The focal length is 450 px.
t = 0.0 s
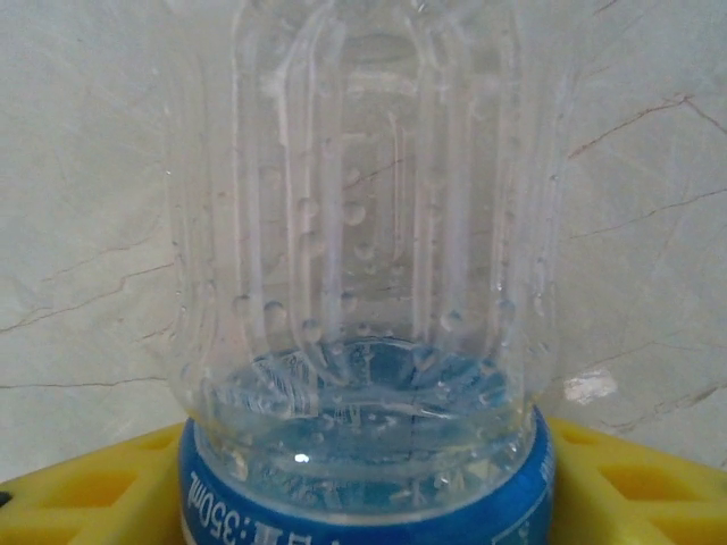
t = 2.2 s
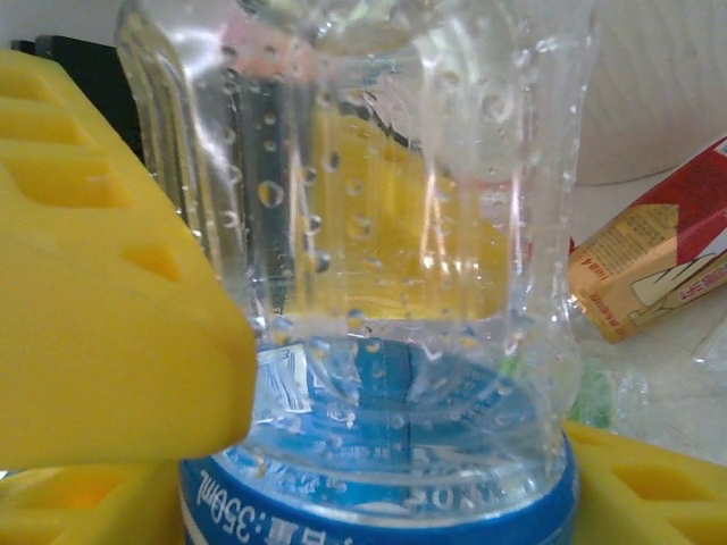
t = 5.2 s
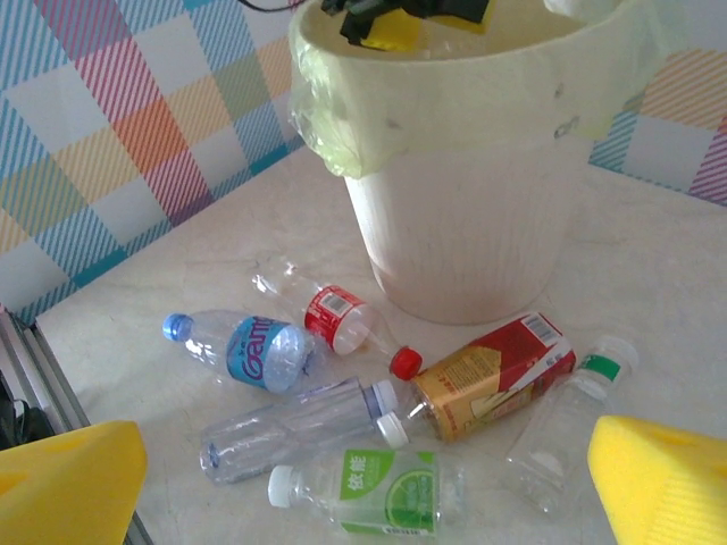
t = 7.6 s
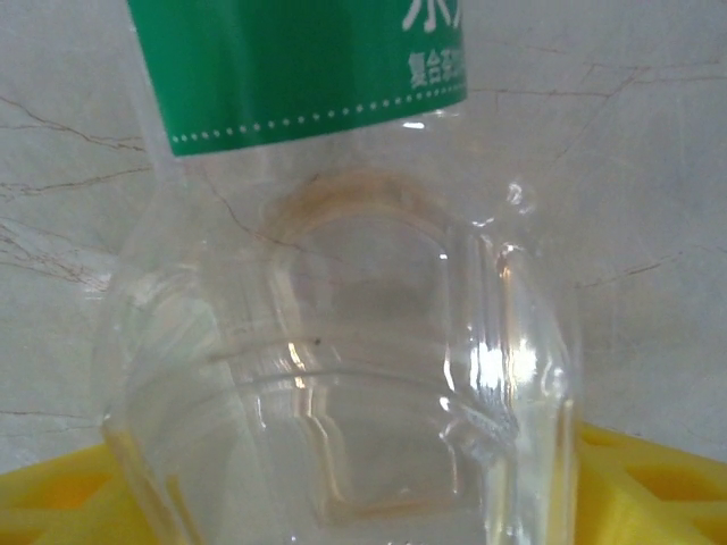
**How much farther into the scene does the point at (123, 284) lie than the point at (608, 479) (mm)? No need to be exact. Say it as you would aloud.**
thirty-seven millimetres

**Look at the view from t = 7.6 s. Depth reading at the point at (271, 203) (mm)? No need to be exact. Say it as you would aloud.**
ninety-three millimetres

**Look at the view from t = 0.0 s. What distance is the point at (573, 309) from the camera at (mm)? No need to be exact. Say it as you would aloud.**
one hundred six millimetres

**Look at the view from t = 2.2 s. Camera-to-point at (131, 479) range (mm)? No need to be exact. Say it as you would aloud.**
sixty-seven millimetres

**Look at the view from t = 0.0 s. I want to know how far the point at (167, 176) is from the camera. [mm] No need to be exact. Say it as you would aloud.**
one hundred fifteen millimetres

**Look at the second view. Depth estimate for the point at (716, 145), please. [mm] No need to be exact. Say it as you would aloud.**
two hundred fifty-eight millimetres

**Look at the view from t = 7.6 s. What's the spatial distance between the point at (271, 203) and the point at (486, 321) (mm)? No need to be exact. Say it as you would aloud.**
fifty-four millimetres

